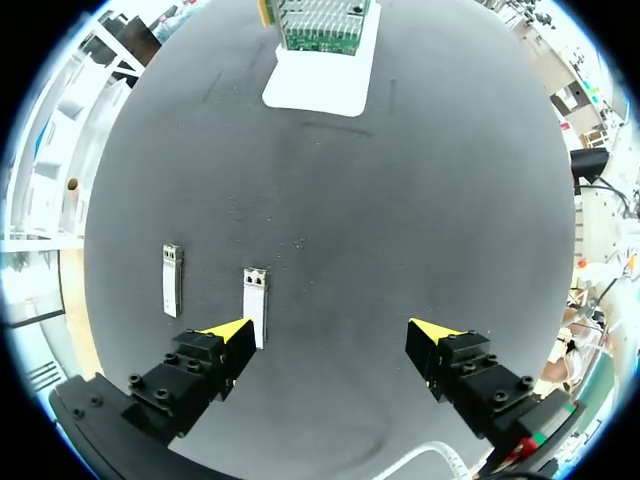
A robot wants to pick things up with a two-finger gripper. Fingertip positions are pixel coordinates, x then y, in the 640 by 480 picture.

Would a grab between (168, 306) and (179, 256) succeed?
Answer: No

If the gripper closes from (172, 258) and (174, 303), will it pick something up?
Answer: No

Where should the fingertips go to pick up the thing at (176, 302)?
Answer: [[158, 276], [189, 287]]

